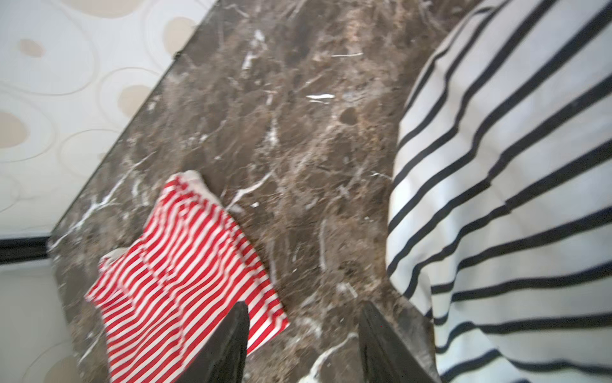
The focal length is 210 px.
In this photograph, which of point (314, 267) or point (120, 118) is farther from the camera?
point (120, 118)

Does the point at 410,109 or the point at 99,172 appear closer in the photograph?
the point at 410,109

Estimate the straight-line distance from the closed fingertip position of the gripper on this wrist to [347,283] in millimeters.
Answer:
99

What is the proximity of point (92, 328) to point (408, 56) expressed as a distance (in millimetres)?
496

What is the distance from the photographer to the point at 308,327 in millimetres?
192

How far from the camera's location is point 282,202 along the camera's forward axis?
8.34 inches

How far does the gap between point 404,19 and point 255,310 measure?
0.872 ft

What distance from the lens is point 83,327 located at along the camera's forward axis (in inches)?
12.18

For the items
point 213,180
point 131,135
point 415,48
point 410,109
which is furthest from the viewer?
point 131,135

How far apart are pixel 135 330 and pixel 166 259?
8.9cm

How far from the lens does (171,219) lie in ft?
0.716

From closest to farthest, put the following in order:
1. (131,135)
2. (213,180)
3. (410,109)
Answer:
(410,109) → (213,180) → (131,135)

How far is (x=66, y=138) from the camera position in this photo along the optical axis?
309mm

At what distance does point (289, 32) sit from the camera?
0.738 feet

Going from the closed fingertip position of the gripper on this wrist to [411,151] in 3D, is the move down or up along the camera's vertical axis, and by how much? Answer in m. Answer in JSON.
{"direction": "up", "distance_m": 0.078}

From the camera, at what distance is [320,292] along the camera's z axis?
19.1cm

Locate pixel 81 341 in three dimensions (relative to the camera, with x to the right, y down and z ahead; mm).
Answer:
(-320, 202, 308)

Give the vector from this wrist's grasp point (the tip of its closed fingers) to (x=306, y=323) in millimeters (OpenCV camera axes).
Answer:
(4, 60, 99)

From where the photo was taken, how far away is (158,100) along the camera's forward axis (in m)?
0.290

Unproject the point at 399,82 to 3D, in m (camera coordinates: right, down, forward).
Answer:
(0.081, -0.087, 0.181)

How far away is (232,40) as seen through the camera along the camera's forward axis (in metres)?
0.253

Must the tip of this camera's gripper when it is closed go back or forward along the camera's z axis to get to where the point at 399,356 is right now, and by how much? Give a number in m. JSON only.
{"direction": "back", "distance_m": 0.029}

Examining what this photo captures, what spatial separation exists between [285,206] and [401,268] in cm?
11.1

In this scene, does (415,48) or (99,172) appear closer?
(415,48)

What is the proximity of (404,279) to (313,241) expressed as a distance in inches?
3.08

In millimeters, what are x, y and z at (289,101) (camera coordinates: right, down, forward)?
(-14, -86, 218)

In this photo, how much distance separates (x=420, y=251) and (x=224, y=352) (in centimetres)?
13.1
